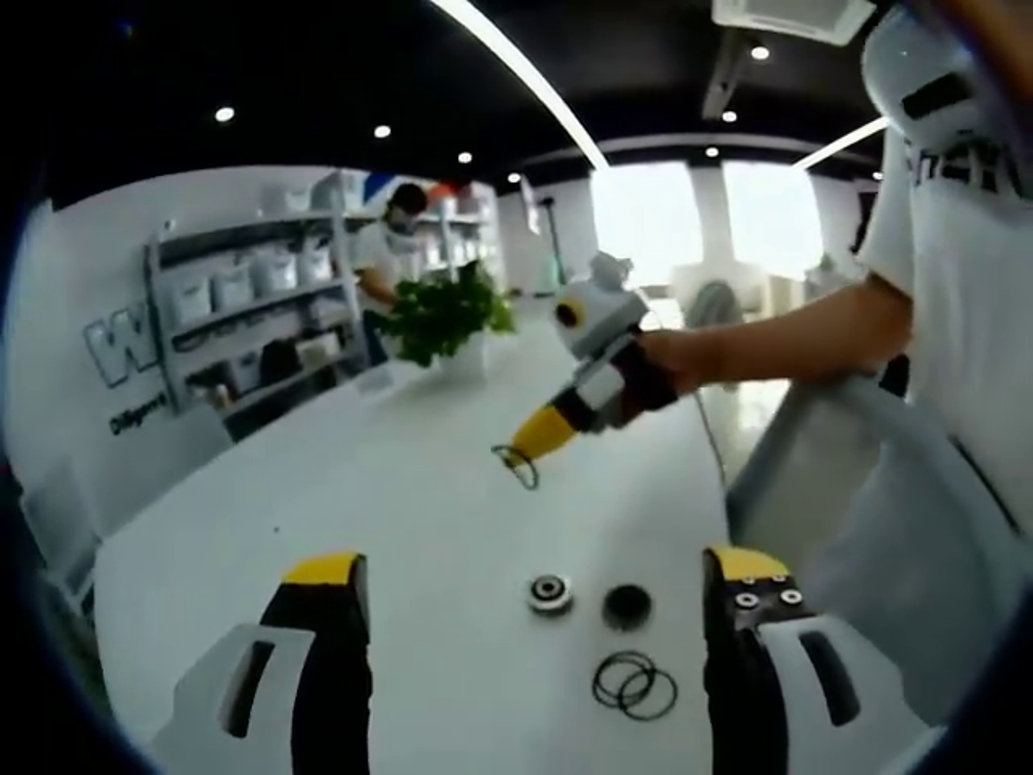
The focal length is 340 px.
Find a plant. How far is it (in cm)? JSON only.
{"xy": [439, 310], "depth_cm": 81.6}
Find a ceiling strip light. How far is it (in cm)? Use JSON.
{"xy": [557, 108], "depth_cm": 229.7}
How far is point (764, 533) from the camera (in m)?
0.273
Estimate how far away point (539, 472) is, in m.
0.477
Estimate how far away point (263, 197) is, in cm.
180.1
